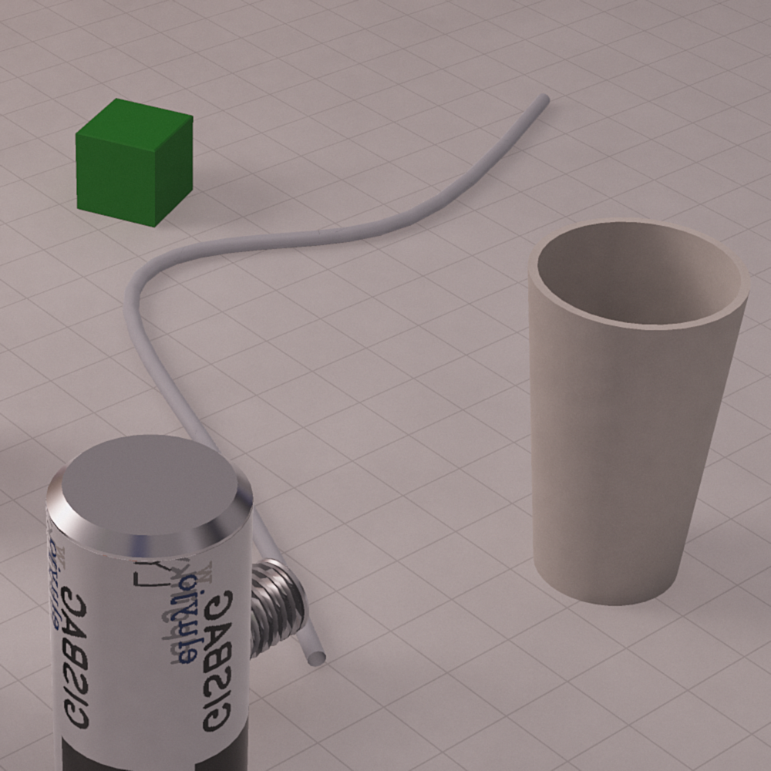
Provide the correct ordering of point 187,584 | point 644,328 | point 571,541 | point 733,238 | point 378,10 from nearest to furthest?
point 187,584 < point 644,328 < point 571,541 < point 733,238 < point 378,10

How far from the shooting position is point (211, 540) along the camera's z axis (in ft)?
2.083

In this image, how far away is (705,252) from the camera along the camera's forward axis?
0.814 m

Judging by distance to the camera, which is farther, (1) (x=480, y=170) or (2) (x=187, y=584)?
(1) (x=480, y=170)

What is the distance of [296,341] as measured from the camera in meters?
0.964

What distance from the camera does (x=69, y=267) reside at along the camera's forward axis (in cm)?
100.3

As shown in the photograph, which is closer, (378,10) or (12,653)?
(12,653)

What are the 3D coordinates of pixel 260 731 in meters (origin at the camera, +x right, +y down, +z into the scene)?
(-0.038, 0.106, 0.773)

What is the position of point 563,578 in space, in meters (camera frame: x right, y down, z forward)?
(0.059, 0.064, 0.834)

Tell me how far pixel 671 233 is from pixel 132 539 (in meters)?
0.260

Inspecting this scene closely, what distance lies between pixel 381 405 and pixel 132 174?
16.5 centimetres

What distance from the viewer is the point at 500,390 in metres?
0.941

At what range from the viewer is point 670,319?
0.831 metres

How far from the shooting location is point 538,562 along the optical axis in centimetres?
84.5

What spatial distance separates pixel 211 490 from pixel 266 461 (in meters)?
0.248

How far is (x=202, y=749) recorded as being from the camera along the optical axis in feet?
2.194

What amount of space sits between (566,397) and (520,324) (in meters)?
0.193
